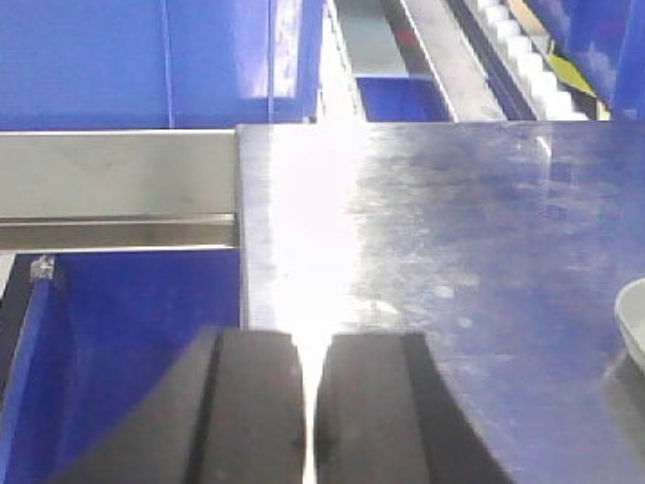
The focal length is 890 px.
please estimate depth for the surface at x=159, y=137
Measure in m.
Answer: about 0.580 meters
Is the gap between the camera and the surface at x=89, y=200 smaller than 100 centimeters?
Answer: yes
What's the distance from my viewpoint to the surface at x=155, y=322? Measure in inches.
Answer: about 50.0 inches
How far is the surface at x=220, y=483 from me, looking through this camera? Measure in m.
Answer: about 0.089 meters
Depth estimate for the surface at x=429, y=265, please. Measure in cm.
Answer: about 44.0 centimeters
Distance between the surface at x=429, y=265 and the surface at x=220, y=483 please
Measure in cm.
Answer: about 35.7 centimeters
